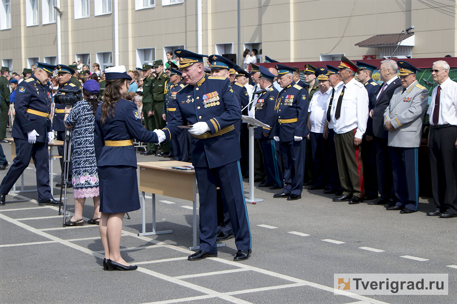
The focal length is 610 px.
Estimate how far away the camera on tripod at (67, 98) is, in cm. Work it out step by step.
Edge pixels: (54, 98), (80, 98)
Real size ≈ 35.8 cm
Size in pixels = 80 - 54 = 26 px
Distance = focal length · real size / size in pixels = 610 · 35.8 / 26 = 839.9 cm
